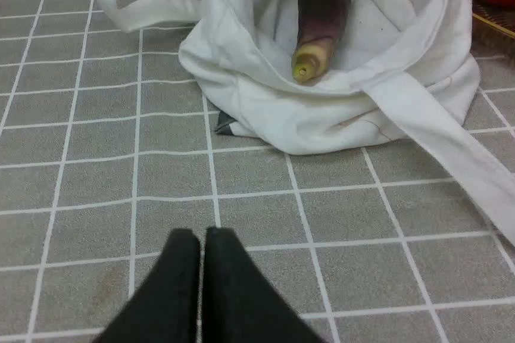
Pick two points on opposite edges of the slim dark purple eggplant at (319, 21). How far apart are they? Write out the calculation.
Actual size ≈ 3.3 cm
Edges: (298, 20), (345, 24)
Size in the image = √((345 − 298)² + (24 − 20)²) = 47 px
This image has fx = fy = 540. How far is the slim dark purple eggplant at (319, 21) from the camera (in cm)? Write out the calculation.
Depth = focal length × actual size ÷ size in the image = 540 × 3.3 ÷ 47 = 37.9 cm
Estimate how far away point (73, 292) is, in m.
0.264
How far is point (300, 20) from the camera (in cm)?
38.9
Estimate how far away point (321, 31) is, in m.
0.368
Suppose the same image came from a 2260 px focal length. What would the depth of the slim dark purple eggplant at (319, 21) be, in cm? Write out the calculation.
Depth = focal length × actual size ÷ size in the image = 2260 × 3.3 ÷ 47 = 158.7 cm
